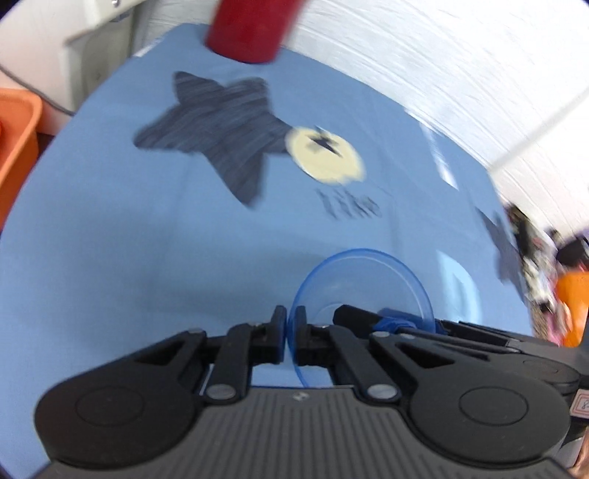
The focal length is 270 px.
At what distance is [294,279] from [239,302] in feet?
0.188

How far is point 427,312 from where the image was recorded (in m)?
0.177

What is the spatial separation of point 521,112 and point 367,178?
0.553m

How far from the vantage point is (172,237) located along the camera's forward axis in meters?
0.214

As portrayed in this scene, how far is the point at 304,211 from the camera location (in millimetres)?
286

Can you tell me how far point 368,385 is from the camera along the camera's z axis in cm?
6.1

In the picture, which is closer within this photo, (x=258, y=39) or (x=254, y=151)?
(x=254, y=151)

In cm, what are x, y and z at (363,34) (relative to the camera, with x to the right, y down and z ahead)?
(11.5, -41.0, 40.9)

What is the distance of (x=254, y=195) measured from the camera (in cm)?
26.8

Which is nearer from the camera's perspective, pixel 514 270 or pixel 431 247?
pixel 431 247

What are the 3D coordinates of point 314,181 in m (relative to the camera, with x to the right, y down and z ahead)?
(0.012, -0.074, 0.312)

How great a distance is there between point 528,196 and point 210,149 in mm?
1054

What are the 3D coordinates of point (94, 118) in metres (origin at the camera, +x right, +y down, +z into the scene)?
(-0.234, -0.141, 0.215)

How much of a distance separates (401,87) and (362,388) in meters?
0.623

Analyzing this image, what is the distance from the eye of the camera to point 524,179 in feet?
2.247

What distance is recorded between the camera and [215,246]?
22.8 cm

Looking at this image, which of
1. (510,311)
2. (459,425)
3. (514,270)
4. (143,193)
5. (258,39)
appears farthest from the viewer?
(514,270)

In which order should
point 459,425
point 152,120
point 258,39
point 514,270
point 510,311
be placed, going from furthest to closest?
point 514,270, point 510,311, point 258,39, point 152,120, point 459,425

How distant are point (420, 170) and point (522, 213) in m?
0.685

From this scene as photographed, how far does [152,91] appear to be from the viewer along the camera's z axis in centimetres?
26.5

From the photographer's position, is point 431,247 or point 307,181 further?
point 431,247

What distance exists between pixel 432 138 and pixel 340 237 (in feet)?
1.386

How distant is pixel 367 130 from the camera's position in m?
0.418
